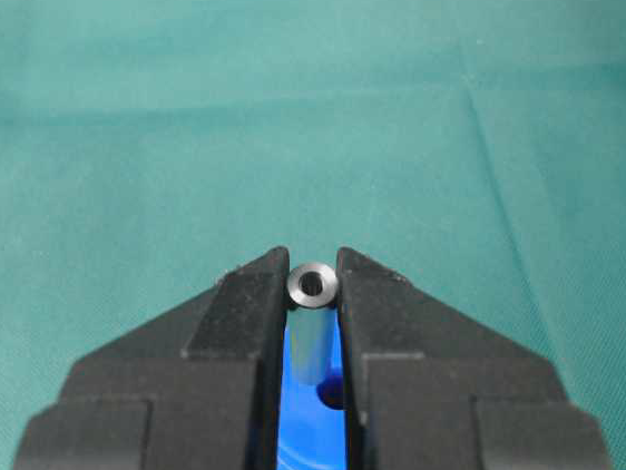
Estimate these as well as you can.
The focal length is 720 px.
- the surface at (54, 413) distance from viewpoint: 8.1 cm
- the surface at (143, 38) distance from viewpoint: 36.3 cm
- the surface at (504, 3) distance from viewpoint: 37.4 cm
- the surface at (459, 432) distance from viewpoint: 8.0 cm
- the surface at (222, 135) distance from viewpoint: 32.8 cm
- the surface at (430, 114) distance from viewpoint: 33.4 cm
